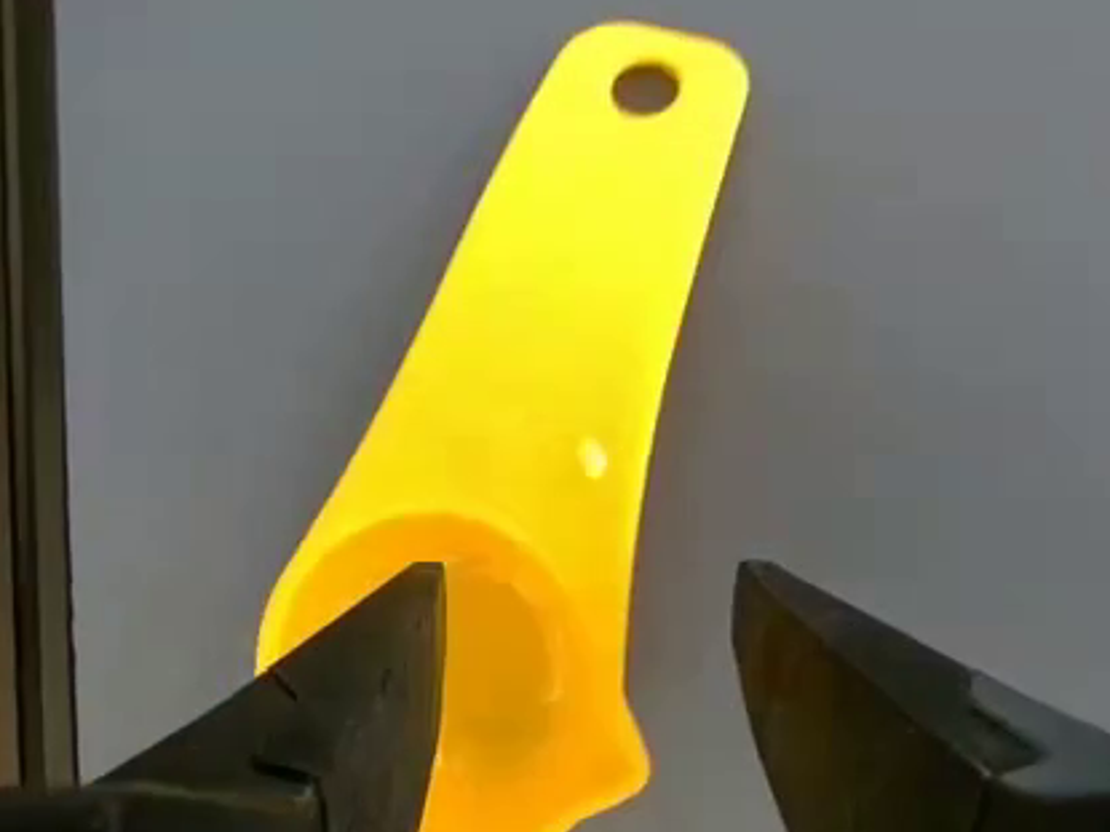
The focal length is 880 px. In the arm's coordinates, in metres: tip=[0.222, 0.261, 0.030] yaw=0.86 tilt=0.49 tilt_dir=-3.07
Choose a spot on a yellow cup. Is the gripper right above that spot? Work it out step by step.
Yellow cup: pixel (509, 523)
Where the gripper would land: (615, 612)
Error right in the picture ≈ -0.009 m
Error up in the picture ≈ 0.012 m
Picture right, in the arm's axes = (cos(yaw), sin(yaw)) = (cos(0.86), sin(0.86)) = (0.652, 0.758)
Picture up, in the arm's axes = (-sin(yaw), cos(yaw)) = (-0.758, 0.652)
Move = error right * picture right + error up * picture up = -0.009 * (0.652, 0.758) + 0.012 * (-0.758, 0.652) = (-0.015, 0.001) m
Target = tip + move = (0.222, 0.261) + (-0.015, 0.001) = (0.207, 0.262) m
Length of the move = sqrt((-0.015)^2 + 0.001^2) = 0.015 m
Lined up (within 0.02 m)? 0.015 < 0.02, so yes
